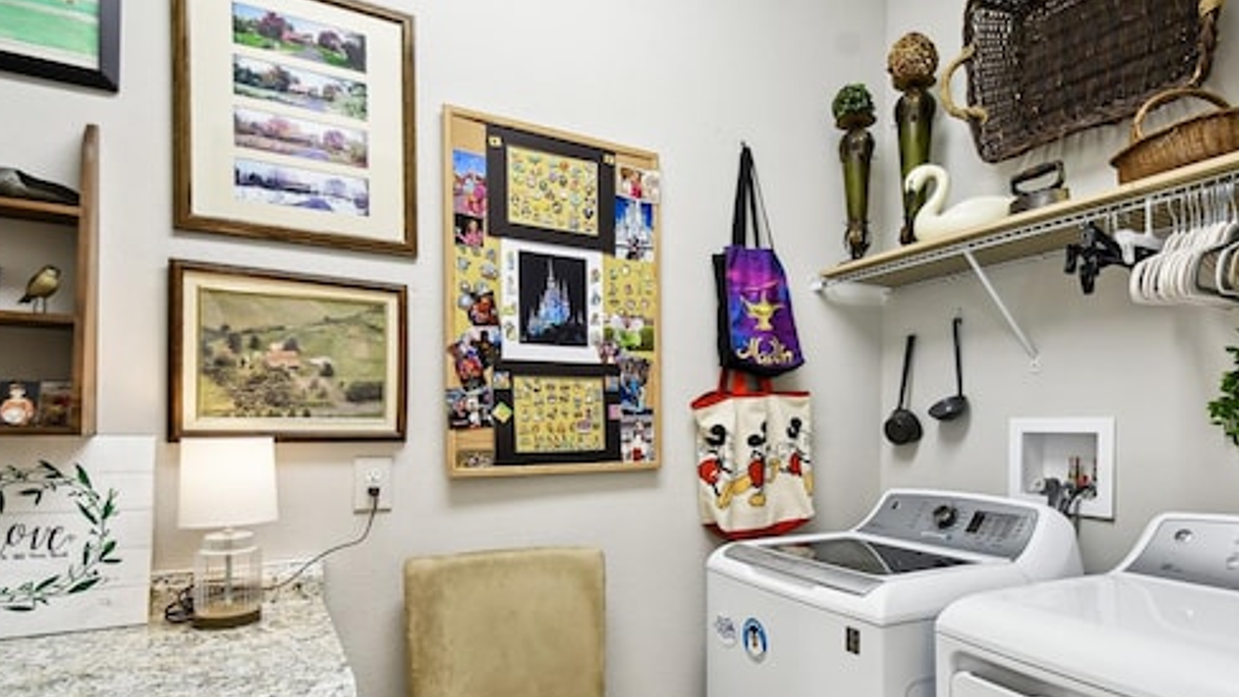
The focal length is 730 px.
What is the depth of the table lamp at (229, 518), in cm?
131.6
